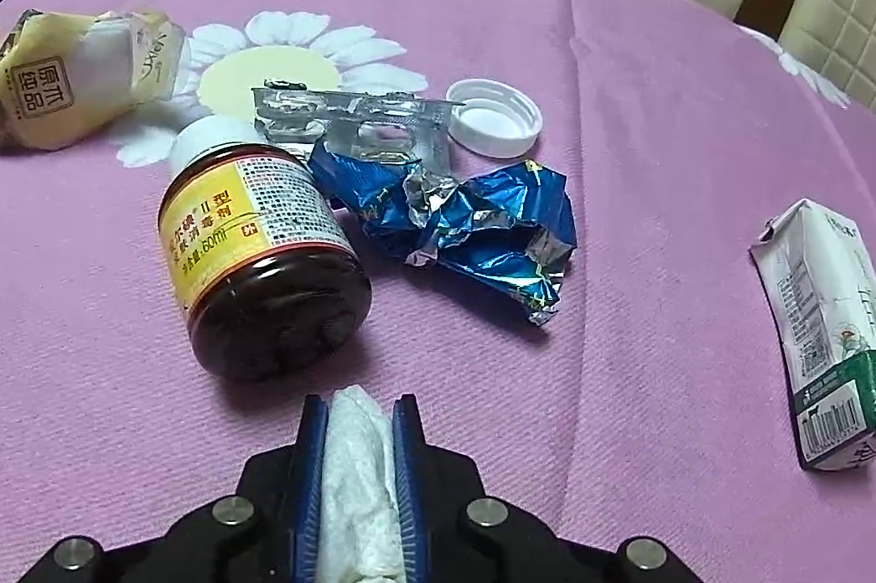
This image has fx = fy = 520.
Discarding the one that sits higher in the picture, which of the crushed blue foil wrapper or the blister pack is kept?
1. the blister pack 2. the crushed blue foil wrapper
2.
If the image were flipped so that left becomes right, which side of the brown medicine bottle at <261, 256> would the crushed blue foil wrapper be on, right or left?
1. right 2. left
2.
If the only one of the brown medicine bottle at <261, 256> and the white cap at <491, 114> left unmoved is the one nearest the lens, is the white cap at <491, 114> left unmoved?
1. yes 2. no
2.
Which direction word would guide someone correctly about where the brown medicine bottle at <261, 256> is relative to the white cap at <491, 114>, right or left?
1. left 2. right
1.
